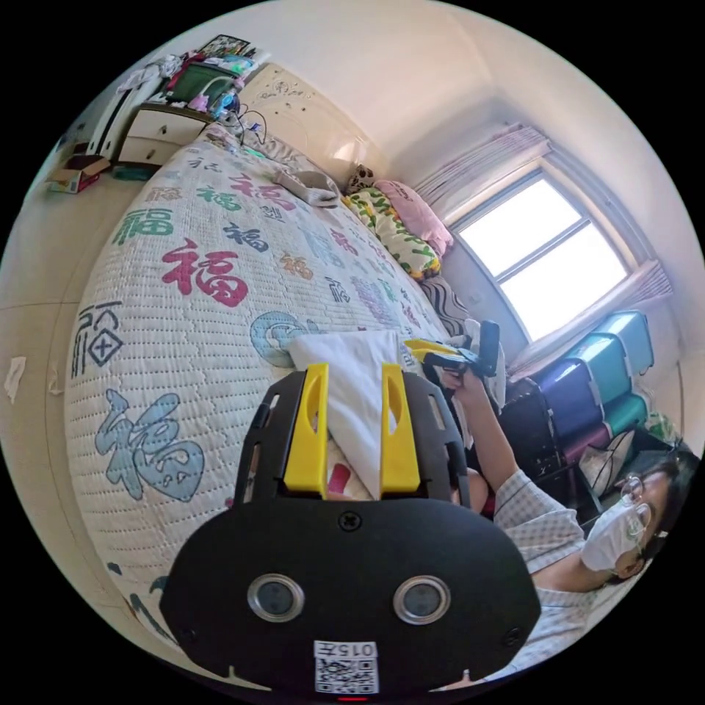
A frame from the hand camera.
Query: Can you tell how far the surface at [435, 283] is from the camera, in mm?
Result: Around 1687mm.
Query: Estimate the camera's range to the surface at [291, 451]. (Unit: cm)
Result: Roughly 7cm.
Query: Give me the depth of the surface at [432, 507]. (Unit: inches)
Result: The camera is 2in from the surface at [432, 507].
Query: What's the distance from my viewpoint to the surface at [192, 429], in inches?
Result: The depth is 5in.
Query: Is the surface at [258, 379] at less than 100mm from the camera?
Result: no
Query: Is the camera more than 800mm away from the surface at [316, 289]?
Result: no
